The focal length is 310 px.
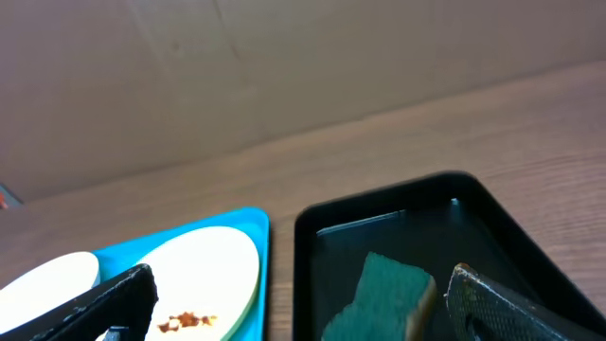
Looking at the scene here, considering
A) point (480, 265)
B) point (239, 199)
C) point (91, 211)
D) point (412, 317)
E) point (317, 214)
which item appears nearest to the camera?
point (412, 317)

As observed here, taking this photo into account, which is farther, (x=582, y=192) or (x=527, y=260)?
(x=582, y=192)

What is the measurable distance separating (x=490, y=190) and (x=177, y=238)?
14.97 inches

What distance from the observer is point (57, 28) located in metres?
0.55

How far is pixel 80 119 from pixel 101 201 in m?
0.18

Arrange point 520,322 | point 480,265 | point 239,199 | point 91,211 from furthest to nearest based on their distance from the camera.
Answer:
1. point 91,211
2. point 239,199
3. point 480,265
4. point 520,322

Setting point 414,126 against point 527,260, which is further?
point 414,126

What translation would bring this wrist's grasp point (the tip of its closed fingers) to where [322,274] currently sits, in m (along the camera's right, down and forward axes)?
(0.022, 0.069, 0.208)

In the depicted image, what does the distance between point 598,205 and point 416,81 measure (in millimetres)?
346

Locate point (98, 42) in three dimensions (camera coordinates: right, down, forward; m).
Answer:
(-0.373, -0.234, 0.561)

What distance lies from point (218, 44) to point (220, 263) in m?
0.39

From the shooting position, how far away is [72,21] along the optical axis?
21.38 inches

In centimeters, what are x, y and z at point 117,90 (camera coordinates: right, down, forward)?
(-36.6, -15.8, 61.1)

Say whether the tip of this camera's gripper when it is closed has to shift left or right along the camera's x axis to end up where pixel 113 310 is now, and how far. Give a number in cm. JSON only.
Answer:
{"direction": "left", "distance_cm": 4.6}

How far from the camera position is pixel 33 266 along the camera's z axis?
50.7 centimetres

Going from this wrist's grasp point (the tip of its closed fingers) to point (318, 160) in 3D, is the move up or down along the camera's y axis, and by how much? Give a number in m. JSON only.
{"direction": "up", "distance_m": 0.049}

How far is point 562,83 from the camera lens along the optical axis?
1.572 ft

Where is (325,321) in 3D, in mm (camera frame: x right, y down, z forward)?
(21, 130, 261)

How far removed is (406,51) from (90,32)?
0.57 meters

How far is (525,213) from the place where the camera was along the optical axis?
0.965ft

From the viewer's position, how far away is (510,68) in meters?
0.53

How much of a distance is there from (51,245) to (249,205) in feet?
1.29

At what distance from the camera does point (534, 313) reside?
6.3cm

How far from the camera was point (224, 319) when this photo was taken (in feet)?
0.96

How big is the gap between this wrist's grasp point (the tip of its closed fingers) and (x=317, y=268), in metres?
0.23

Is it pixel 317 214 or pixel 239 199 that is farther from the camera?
pixel 239 199

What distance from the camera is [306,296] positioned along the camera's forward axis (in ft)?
0.92
